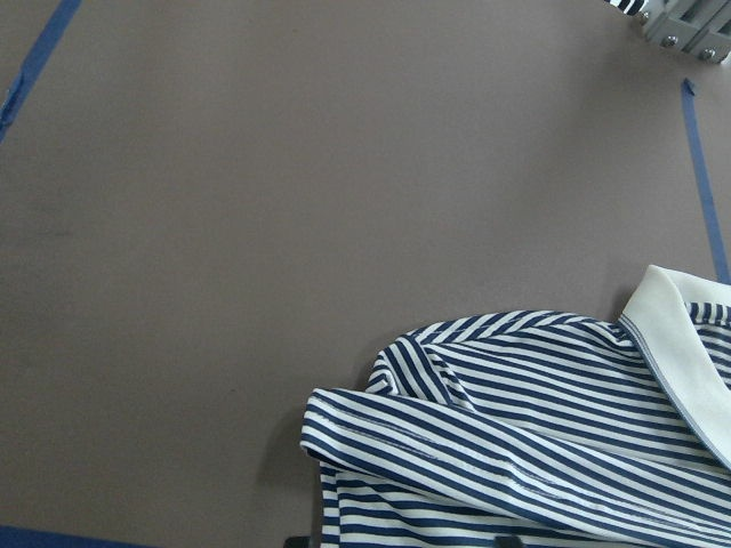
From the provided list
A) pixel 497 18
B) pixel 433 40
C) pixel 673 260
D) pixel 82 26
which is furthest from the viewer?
pixel 497 18

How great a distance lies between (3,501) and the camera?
190 millimetres

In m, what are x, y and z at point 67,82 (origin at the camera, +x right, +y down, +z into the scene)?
(-0.152, -0.100, 0.271)

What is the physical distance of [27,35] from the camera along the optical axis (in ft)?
0.91

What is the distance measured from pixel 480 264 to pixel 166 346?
0.521ft

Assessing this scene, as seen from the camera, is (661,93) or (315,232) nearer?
(315,232)

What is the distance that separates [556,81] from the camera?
35.7cm

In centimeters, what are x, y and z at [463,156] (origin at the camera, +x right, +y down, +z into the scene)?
(5.6, -7.0, 30.9)

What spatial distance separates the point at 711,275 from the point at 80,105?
362mm

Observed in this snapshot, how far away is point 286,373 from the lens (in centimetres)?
23.2

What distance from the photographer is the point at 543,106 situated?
343 millimetres

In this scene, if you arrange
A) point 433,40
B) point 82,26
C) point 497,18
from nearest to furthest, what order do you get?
point 82,26 < point 433,40 < point 497,18

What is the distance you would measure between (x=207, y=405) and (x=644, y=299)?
0.23 m

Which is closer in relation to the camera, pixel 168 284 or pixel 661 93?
pixel 168 284

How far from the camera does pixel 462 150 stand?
0.31 m

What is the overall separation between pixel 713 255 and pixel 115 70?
359 mm

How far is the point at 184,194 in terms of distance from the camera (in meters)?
0.26

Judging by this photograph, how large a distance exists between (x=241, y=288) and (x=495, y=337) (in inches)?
4.88

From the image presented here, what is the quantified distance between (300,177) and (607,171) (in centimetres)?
19.2

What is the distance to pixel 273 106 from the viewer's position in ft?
0.96

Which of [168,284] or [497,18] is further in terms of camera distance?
[497,18]

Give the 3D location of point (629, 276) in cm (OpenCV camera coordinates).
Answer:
(14.9, 0.0, 30.1)

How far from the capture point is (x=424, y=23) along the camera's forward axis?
0.35 meters
